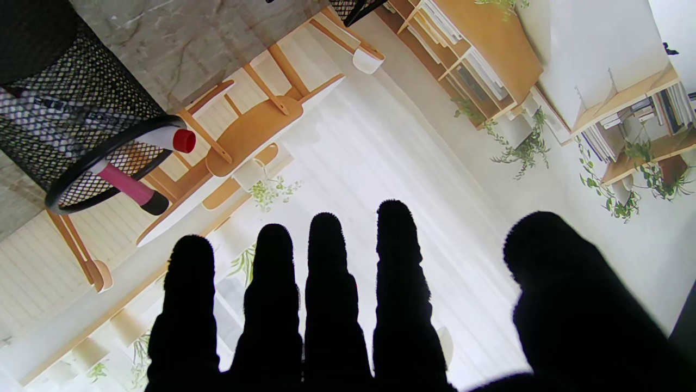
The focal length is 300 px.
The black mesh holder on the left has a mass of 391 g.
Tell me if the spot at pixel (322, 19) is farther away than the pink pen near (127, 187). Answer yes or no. Yes.
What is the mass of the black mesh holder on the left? 391 g
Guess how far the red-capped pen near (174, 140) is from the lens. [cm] 17.5
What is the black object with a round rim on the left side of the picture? A mesh pen holder
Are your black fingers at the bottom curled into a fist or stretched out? Stretched out
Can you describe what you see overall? My dark fingers reach up from the bottom edge, and a black mesh holder with pens in it is at the left. Behind them is a bright room scene, turned at an angle, with wooden chairs, shelves of books and trailing green plants.
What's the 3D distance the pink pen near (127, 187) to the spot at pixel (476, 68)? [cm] 57.5
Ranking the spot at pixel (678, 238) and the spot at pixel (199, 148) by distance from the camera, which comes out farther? spot at pixel (678, 238)
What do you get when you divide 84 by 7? Dividing 84 by 7 gives 12.
